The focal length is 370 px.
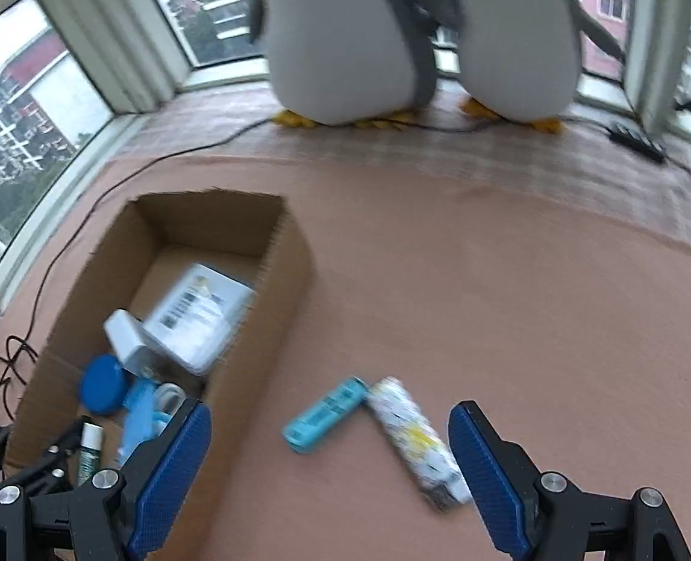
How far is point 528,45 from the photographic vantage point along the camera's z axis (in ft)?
0.771

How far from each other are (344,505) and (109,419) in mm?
192

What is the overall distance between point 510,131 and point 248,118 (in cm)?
30.6

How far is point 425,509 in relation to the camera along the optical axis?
0.171 meters

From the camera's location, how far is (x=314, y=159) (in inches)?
13.54

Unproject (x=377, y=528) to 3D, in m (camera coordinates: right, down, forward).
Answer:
(0.019, 0.134, 0.170)

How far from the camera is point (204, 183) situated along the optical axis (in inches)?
14.40

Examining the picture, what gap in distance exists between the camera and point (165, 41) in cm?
45.9

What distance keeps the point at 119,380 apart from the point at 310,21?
1.101 ft

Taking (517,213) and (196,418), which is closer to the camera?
(196,418)

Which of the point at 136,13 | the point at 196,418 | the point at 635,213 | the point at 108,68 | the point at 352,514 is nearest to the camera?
the point at 196,418

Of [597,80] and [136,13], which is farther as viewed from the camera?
[136,13]

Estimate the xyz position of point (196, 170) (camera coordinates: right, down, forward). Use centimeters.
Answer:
(-16.7, -12.8, 38.5)

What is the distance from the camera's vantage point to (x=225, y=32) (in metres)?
0.456

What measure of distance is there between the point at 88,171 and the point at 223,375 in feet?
1.669

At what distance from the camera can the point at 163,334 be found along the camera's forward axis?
22.2cm

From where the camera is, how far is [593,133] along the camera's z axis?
0.971ft

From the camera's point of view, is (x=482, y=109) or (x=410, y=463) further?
(x=482, y=109)

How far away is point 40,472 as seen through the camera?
16.0 centimetres

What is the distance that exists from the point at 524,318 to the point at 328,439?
0.468ft

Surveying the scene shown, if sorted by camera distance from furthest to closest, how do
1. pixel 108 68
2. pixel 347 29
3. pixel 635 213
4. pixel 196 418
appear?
pixel 108 68 → pixel 347 29 → pixel 635 213 → pixel 196 418

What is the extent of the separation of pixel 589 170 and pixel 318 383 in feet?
0.956

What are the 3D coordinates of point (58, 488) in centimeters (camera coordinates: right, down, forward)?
(-18.1, 12.9, 15.4)
